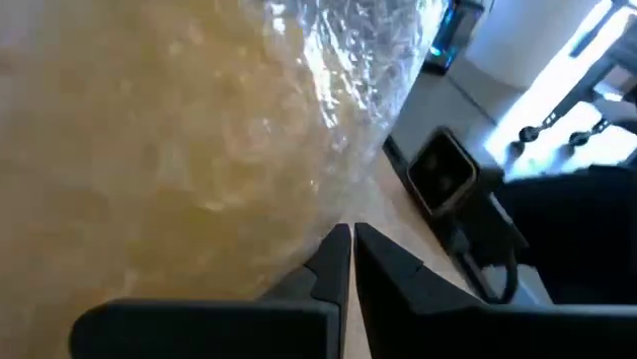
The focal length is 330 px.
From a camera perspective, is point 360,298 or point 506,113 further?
point 506,113

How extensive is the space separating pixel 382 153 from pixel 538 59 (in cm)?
301.2

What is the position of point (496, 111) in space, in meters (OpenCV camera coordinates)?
(1.289, -0.494, 2.344)

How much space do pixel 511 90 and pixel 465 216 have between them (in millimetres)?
3104

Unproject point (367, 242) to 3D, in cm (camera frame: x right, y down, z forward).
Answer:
(1.3, 1.7, 8.5)

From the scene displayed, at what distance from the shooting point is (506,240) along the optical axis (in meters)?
0.188

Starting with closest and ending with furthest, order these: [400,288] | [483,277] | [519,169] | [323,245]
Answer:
[400,288] < [323,245] < [483,277] < [519,169]

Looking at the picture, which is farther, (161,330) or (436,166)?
(436,166)

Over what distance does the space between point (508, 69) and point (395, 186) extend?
3071 millimetres

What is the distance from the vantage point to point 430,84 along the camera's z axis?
2.349 meters

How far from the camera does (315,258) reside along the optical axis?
0.075 m

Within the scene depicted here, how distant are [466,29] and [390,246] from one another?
9.505 ft

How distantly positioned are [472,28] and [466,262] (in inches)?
111.98

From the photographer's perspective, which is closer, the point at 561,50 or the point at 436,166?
the point at 436,166

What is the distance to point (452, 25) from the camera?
2447mm

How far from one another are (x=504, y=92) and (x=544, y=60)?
0.355 m

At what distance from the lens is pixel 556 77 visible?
255.6cm

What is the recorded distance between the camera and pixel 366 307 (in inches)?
3.34

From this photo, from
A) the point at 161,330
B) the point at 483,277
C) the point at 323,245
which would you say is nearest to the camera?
the point at 161,330

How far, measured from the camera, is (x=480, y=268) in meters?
0.205

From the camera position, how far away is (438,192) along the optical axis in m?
0.217

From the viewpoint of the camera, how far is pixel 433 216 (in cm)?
22.0

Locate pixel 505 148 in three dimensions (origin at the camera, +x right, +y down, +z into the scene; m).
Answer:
(1.117, -0.184, 1.932)
